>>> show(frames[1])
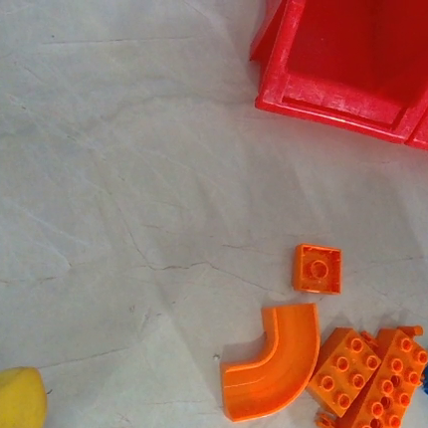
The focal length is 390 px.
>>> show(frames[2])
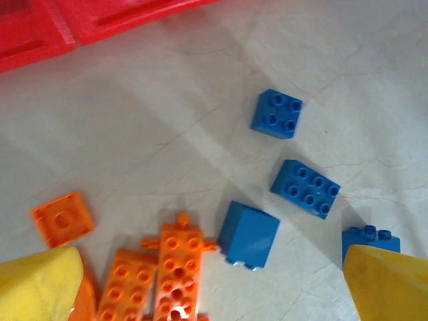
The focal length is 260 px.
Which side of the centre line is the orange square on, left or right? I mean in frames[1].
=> right
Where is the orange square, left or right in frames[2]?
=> left
